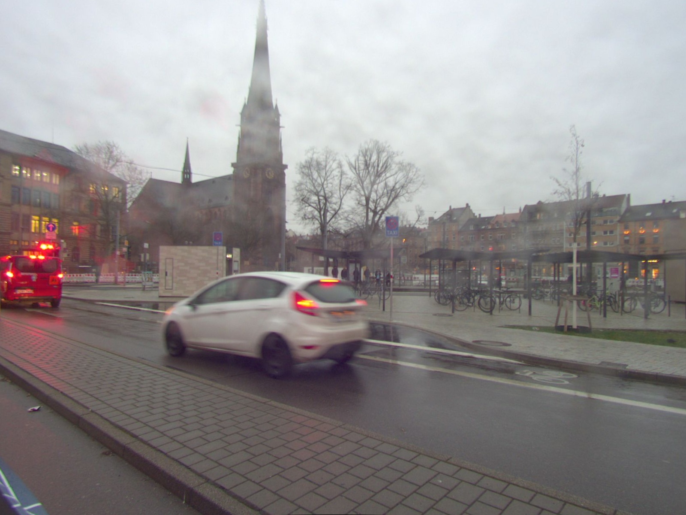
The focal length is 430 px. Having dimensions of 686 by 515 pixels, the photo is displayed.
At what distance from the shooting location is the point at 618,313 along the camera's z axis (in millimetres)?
18079

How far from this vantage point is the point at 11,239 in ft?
226

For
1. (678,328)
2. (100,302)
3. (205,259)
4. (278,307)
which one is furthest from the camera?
(205,259)

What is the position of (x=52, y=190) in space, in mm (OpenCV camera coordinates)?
(-51758, -11600, 75485)

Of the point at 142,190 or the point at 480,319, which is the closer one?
the point at 480,319

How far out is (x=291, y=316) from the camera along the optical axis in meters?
5.63

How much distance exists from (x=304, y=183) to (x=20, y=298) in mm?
57411

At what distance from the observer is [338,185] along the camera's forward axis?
6796 cm

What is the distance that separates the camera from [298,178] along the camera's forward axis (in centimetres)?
6521

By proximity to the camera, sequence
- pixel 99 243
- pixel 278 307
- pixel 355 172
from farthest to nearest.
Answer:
pixel 99 243 > pixel 355 172 > pixel 278 307

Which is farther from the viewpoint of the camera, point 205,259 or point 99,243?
point 99,243

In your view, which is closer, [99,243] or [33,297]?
[33,297]

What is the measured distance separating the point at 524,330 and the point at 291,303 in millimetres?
9407

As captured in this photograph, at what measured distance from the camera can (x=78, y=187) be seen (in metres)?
67.7

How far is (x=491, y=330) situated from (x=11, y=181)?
82291 mm

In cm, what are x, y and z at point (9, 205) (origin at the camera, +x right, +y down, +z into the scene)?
(-5358, -808, 6784)

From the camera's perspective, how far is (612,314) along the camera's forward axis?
17641 mm

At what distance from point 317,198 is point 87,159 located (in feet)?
121

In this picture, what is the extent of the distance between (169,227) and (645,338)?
74981 mm

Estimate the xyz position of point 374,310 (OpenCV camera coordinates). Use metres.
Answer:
(0.44, 0.71, 6.00)

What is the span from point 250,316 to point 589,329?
10.7 meters

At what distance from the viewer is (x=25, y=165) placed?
7092 cm

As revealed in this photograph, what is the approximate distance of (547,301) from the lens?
950 inches
